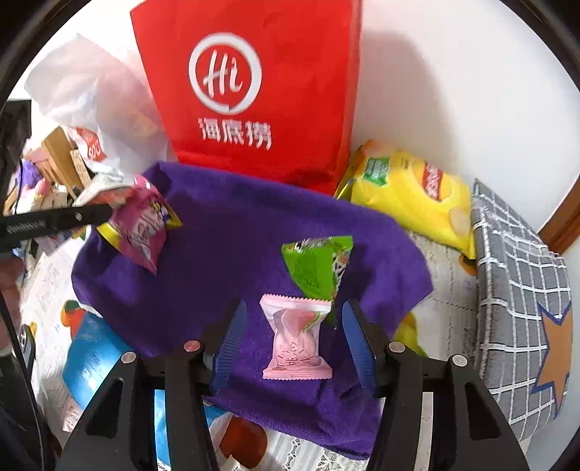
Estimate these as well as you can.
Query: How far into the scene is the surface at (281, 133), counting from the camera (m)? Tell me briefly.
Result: I'd estimate 0.182 m.
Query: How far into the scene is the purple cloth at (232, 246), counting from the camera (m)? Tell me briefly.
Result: I'd estimate 0.227 m.
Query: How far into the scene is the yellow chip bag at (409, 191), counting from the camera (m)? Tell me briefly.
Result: I'd estimate 0.215 m.
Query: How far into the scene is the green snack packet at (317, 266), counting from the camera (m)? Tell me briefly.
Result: I'd estimate 0.160 m.
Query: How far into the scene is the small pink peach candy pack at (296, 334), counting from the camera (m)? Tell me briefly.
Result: I'd estimate 0.150 m.
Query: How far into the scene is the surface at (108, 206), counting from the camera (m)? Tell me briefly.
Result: I'd estimate 0.148 m.
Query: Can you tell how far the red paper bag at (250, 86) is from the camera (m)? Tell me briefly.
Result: Estimated at 0.151 m.
